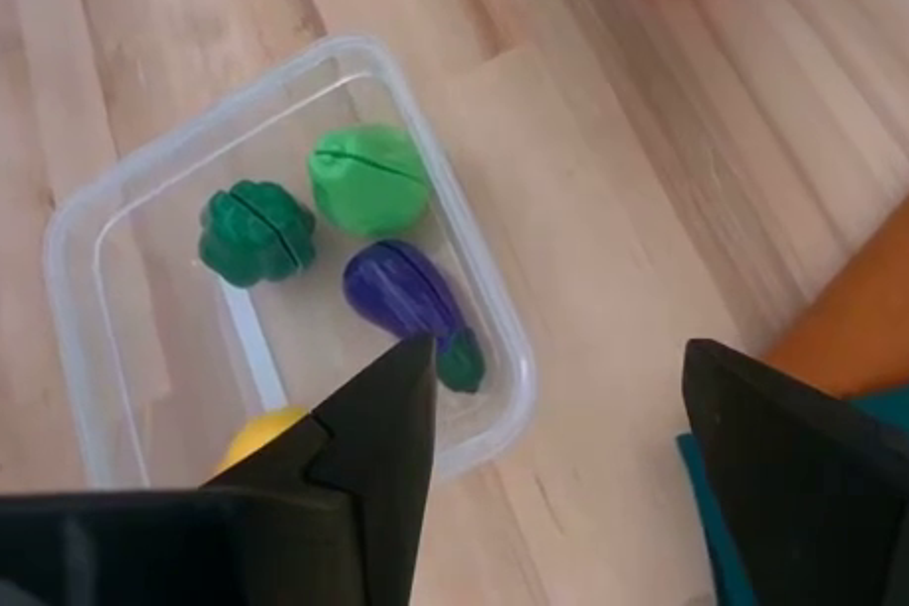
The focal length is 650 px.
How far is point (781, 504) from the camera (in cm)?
8.0
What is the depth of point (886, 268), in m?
0.233
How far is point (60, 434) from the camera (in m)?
0.324
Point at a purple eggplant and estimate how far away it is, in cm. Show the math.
Location: (401, 298)
Endpoints: (357, 255), (482, 359)
Apparent span = √((482 - 357)² + (359 - 255)²) = 163 px
Real span ≈ 6.6 cm
Depth = focal length × real span / apparent span = 650 × 6.6 / 163 = 26.3 cm
